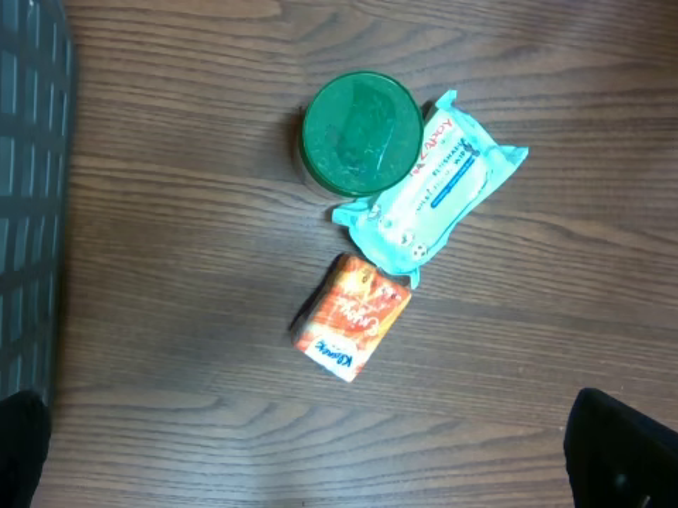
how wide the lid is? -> To grasp the lid, the gripper must open about 6.2cm.
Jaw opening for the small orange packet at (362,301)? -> For the small orange packet at (362,301), the width is 5.1cm.
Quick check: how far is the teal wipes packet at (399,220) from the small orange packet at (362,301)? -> The segment joining the teal wipes packet at (399,220) and the small orange packet at (362,301) has a length of 5.9cm.
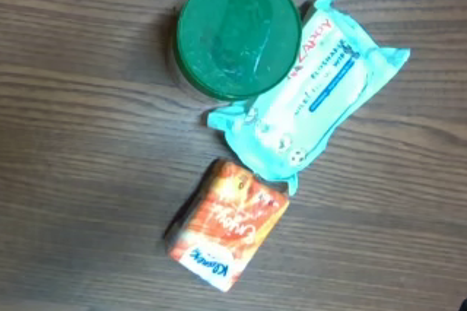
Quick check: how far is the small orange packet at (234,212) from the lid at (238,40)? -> The segment joining the small orange packet at (234,212) and the lid at (238,40) has a length of 11.7cm.
